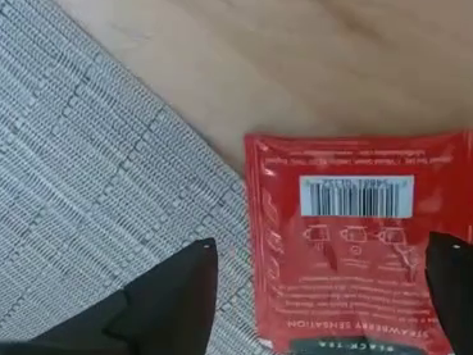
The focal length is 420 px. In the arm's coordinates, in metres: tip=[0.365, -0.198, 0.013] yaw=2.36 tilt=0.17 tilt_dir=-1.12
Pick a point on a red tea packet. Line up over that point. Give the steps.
Red tea packet: pixel (363, 246)
Going straight down, the gripper lands at: (319, 232)
Error right in the picture ≈ 0.013 m
Error up in the picture ≈ -0.003 m
Picture right, in the arm's axes = (cos(yaw), sin(yaw)) = (cos(2.36), sin(2.36)) = (-0.710, 0.704)
Picture up, in the arm's axes = (-sin(yaw), cos(yaw)) = (-0.704, -0.710)
Move = error right * picture right + error up * picture up = 0.013 * (-0.710, 0.704) + (-0.003) * (-0.704, -0.710) = (-0.007, 0.011) m
Target = tip + move = (0.365, -0.198) + (-0.007, 0.011) = (0.358, -0.187) m
Distance to move = sqrt((-0.007)^2 + 0.011^2) = 0.013 m
Already lined up (within 0.02 m)? 0.013 < 0.02, so yes
